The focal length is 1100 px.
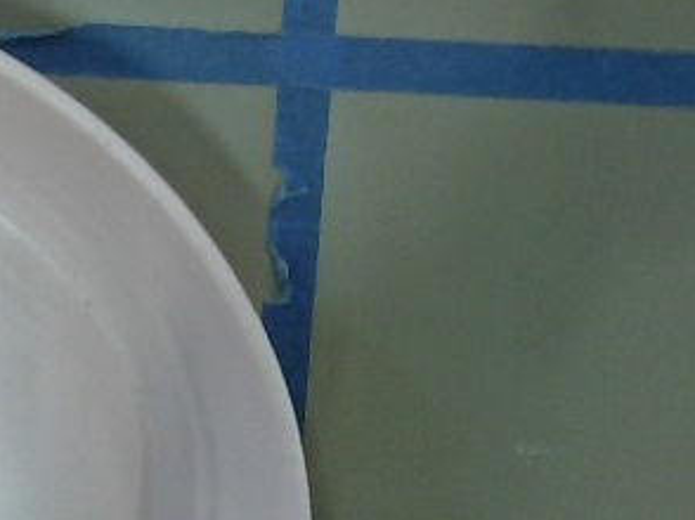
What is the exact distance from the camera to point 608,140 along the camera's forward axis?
0.212 metres

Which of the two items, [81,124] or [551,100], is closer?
[81,124]

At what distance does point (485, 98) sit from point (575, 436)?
70 mm

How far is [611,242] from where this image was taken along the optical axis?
0.709ft

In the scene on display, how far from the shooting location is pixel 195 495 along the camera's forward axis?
22.1cm

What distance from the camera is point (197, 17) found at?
0.656 ft

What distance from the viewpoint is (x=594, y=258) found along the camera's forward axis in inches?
8.53

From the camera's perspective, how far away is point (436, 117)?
20.8cm

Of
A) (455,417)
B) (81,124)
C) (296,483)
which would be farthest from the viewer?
(455,417)

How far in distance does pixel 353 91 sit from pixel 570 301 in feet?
0.193

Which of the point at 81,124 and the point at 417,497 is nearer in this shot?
the point at 81,124

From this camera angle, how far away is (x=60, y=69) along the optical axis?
0.656 ft

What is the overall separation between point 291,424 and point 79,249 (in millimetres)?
53

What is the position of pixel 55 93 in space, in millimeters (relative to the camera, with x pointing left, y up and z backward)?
(48, 28, -178)

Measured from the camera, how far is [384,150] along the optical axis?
209 millimetres

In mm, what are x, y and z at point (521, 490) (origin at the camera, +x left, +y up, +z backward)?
(-35, -46, -227)

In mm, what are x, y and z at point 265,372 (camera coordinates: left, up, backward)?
(15, -20, -198)

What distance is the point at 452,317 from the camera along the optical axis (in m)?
0.217

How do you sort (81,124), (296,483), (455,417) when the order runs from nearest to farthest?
(81,124) → (296,483) → (455,417)

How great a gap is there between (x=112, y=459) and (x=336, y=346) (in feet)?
0.167

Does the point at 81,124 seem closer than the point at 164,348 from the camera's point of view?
Yes

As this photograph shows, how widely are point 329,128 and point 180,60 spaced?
31 mm

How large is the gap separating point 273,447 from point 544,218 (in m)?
0.067
